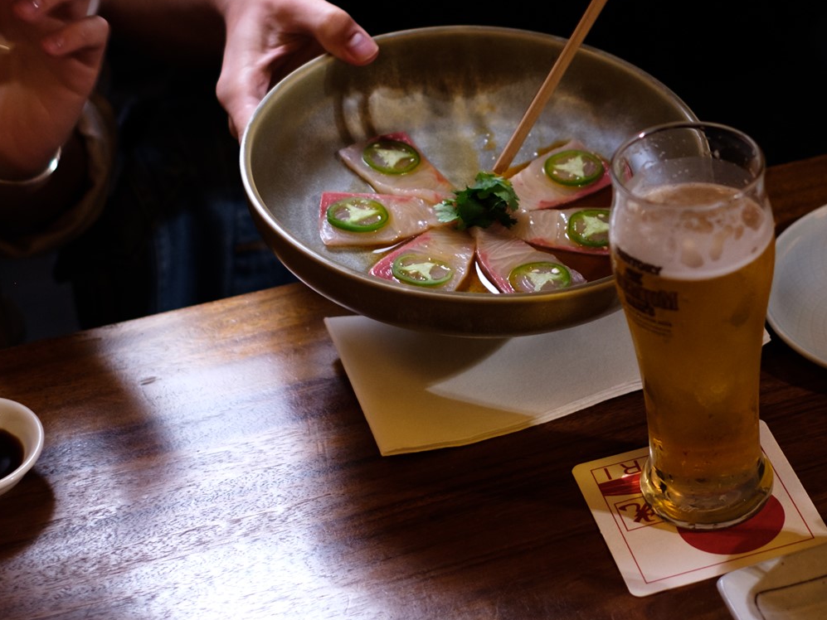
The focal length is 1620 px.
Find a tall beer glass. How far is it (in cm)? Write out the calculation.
Location: (696, 314)
Opposite edges: (685, 123), (709, 528)
Apparent size = sqrt((709 - 685)^2 + (528 - 123)^2) = 406 px
Real size: about 16.7 cm
Depth = focal length * real size / apparent size = 1620 * 16.7 / 406 = 66.6 cm
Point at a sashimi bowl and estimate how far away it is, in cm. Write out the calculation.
Location: (446, 134)
Opposite edges: (249, 199), (683, 104)
Apparent size = sqrt((683 - 249)^2 + (199 - 104)^2) = 444 px
Real size: about 23.7 cm
Depth = focal length * real size / apparent size = 1620 * 23.7 / 444 = 86.5 cm
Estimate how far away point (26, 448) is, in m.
0.74
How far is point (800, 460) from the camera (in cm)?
73.7
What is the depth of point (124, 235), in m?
1.08
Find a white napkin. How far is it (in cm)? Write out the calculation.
Location: (477, 380)
Opposite edges: (351, 384), (636, 370)
Apparent size = sqrt((636 - 351)^2 + (384 - 370)^2) = 285 px
Real size: about 13.9 cm
Depth = focal length * real size / apparent size = 1620 * 13.9 / 285 = 79.0 cm
